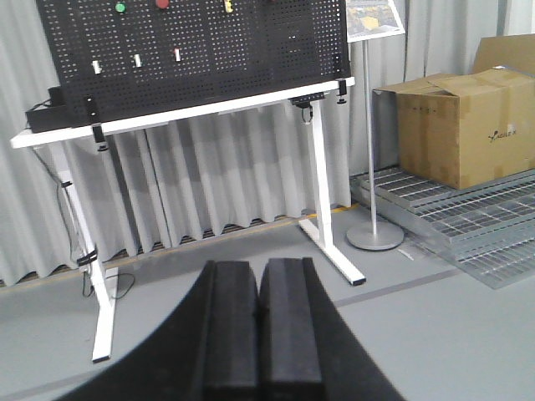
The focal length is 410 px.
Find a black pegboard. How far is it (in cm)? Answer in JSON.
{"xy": [272, 45], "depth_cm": 142.4}
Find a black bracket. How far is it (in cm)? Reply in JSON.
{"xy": [89, 102], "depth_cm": 130.5}
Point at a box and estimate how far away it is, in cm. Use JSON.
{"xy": [466, 125], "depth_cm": 186.1}
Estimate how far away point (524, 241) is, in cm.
179.1
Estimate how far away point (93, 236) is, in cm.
208.4
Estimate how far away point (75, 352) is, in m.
1.54
